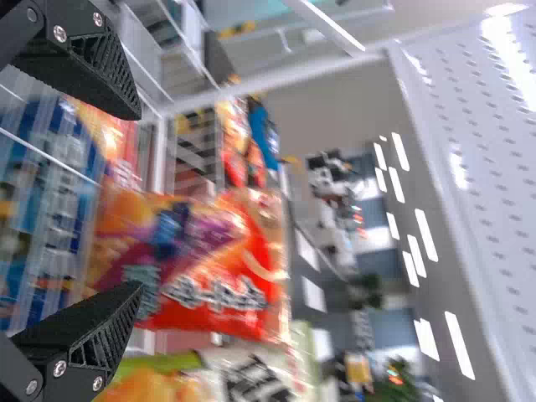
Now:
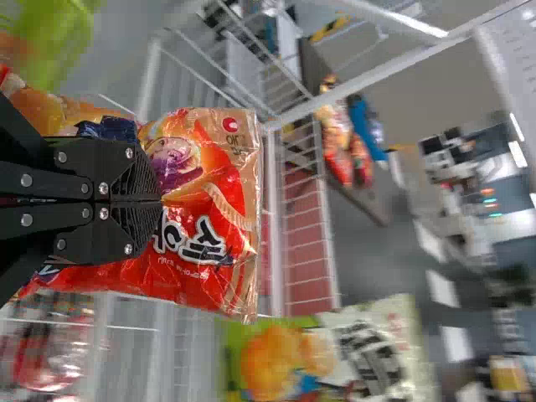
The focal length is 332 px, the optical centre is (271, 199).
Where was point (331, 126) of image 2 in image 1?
[230, 127]
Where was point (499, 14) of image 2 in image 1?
[411, 42]
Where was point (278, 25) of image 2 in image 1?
[184, 13]
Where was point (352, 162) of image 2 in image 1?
[247, 168]
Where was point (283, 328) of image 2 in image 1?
[154, 372]
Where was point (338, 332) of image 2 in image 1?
[225, 374]
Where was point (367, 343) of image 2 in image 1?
[258, 386]
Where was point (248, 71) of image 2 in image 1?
[144, 51]
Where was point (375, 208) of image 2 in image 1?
hidden
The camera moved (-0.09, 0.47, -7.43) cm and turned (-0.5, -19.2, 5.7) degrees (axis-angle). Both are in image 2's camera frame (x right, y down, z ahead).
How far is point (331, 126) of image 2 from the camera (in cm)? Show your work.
In image 1: (230, 127)
Lens distortion: small
Corrected for the turn = (230, 127) rotated by (0.5, 19.2, -5.7) degrees = (335, 122)
Parallax in x = 335 - 331 = 4 px, too small to triangulate
Depth ≈ 134.8 cm
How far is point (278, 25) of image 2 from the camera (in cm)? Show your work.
In image 1: (184, 13)
Lens distortion: small
Corrected for the turn = (184, 13) rotated by (0.5, 19.2, -5.7) degrees = (279, 20)
Parallax in y = 20 - 25 = -5 px, too small to triangulate
Depth ≈ 204.1 cm
